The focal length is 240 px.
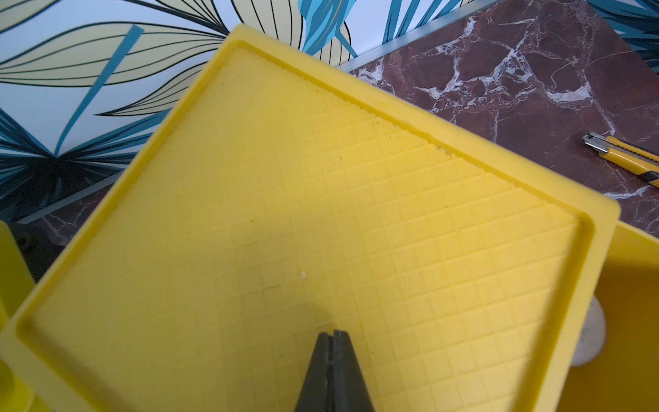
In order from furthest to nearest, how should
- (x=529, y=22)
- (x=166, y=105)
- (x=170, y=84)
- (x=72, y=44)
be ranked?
(x=529, y=22) > (x=166, y=105) > (x=170, y=84) > (x=72, y=44)

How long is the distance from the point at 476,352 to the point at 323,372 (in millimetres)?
61

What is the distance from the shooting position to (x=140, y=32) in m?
0.259

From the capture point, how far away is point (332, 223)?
0.109 metres

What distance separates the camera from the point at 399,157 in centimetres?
11.4

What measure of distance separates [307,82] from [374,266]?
0.093 metres

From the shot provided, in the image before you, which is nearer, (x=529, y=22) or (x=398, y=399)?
(x=398, y=399)

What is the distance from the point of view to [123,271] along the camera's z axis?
0.108 meters

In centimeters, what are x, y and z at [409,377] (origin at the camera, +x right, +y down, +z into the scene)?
(3.0, 6.1, 9.0)

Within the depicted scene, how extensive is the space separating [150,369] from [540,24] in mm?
615

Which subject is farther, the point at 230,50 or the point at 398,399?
the point at 230,50

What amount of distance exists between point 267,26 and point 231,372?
1.175ft

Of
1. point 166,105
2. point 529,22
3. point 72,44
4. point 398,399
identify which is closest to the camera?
point 398,399

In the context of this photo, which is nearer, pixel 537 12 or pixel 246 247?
pixel 246 247

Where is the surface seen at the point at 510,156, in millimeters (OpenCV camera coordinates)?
(82, -21, 106)

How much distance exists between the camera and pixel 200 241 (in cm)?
10.9

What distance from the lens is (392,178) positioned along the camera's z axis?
0.112 m

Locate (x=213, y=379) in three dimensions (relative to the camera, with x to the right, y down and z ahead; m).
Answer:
(-0.046, 0.065, 0.095)

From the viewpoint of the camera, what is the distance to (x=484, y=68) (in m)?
0.375

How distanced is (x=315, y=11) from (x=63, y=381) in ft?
1.302

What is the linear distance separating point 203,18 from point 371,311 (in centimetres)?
33.9

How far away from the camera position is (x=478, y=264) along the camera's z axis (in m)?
0.099

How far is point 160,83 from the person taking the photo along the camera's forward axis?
31.3 centimetres
